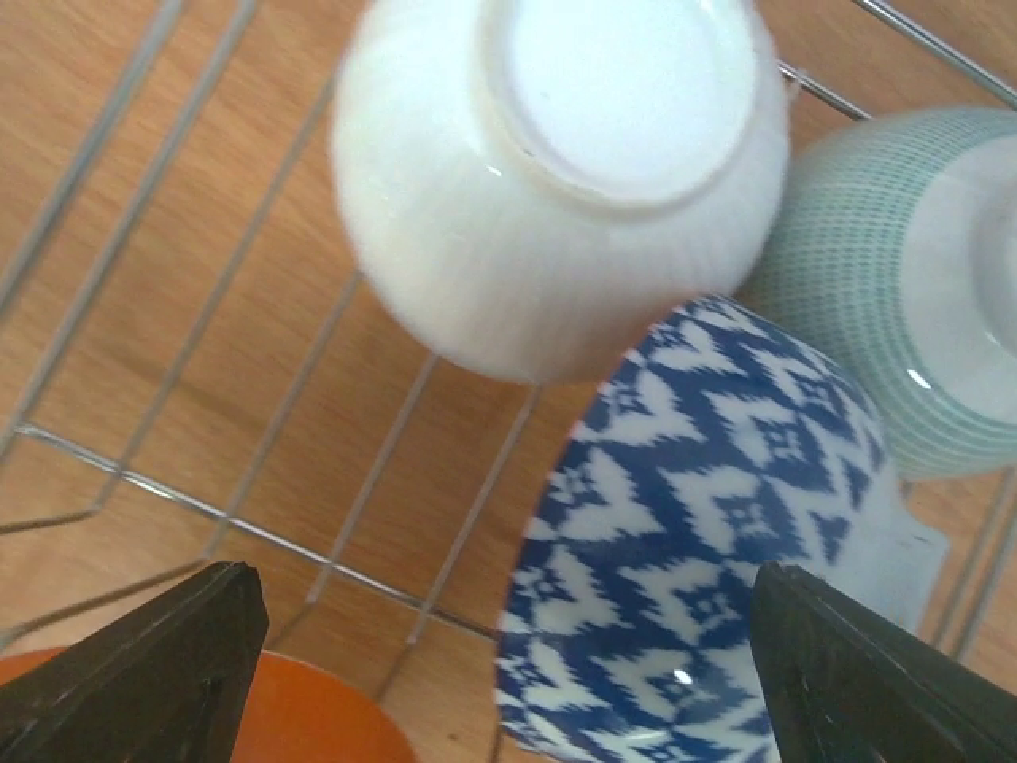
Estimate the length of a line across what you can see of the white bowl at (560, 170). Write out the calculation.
True size ≈ 10.0 cm
Edge pixels: (337, 191), (781, 191)
Size in pixels = 781 - 337 = 444 px
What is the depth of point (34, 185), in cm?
18.1
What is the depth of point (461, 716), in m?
0.20
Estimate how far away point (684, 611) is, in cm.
10.0
